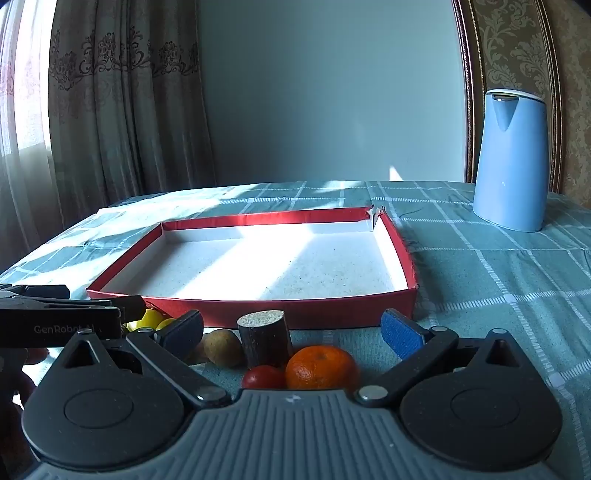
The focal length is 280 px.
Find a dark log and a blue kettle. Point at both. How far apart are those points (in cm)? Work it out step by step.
Dark log: pixel (265, 337), depth ≈ 16.9 cm
Blue kettle: pixel (512, 177), depth ≈ 32.5 cm
Offset in the image plane ≈ 40.1 cm
Depth offset = 32.5 - 16.9 = 15.6 cm
Total distance = √(offset in the image plane² + depth offset²) = √(40.1² + 15.6²) = 43.0 cm
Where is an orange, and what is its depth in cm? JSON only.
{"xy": [318, 367], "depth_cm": 14.4}
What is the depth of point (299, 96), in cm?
106.9
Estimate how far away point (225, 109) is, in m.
1.230
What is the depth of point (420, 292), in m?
0.239
